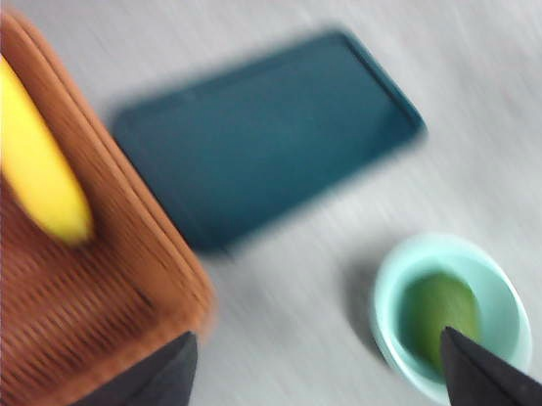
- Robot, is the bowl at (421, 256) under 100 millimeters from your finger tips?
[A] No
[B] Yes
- A
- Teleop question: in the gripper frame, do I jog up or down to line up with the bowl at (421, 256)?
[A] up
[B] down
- B
